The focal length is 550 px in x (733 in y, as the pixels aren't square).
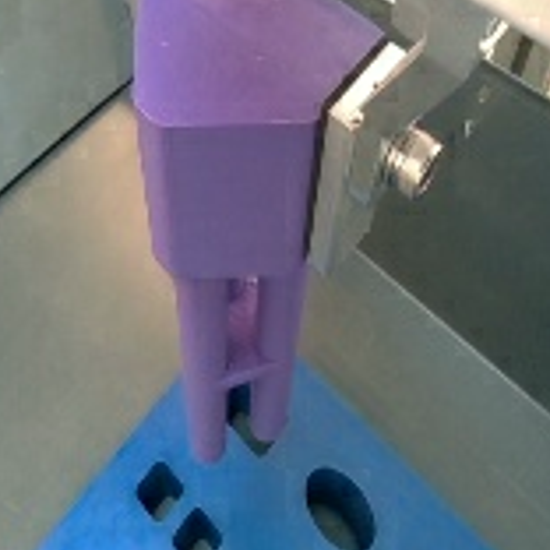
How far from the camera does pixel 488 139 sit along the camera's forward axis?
14.14 inches

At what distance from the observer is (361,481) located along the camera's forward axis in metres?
0.339

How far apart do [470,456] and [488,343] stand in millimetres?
68

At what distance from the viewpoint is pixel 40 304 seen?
0.439m

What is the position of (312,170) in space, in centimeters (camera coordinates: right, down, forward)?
(0.8, -1.7, 12.2)

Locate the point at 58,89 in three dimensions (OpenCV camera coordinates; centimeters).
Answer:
(-21.1, -13.6, 51.6)

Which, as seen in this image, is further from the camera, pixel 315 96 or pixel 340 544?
pixel 340 544

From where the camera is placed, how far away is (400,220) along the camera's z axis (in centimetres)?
43.7

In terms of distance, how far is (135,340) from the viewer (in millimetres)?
430

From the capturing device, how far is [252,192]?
12.4 cm

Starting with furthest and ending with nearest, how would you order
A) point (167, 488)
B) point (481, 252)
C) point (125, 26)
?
point (125, 26) > point (481, 252) > point (167, 488)

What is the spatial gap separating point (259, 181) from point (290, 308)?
0.174ft

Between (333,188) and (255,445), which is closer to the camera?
(333,188)

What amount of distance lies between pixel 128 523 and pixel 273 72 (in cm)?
26.0

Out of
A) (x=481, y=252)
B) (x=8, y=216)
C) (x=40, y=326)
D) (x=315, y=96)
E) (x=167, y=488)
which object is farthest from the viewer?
(x=8, y=216)

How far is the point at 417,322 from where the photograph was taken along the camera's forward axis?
452mm

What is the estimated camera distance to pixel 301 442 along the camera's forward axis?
34.8 cm

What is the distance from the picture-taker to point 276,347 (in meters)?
0.180

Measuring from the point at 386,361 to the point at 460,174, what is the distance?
12.0cm

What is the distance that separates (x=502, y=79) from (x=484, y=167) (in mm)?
47

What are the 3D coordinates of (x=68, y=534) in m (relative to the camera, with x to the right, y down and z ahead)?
(-0.121, 0.115, 0.313)

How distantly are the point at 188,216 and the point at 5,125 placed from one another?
436 millimetres

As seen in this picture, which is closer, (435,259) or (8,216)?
(435,259)
